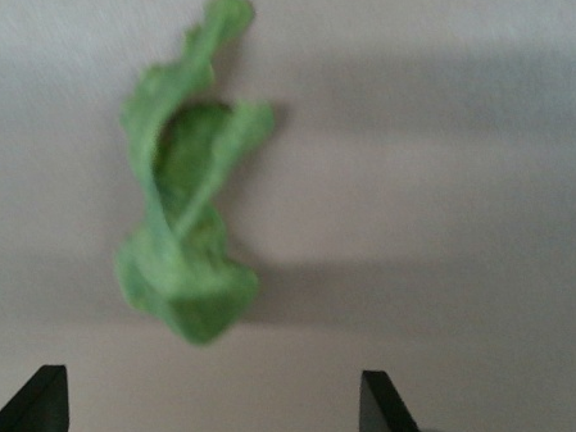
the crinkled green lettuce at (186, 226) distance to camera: 17.4 cm
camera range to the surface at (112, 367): 23.8 cm
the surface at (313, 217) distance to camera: 21.5 cm
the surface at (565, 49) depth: 19.6 cm
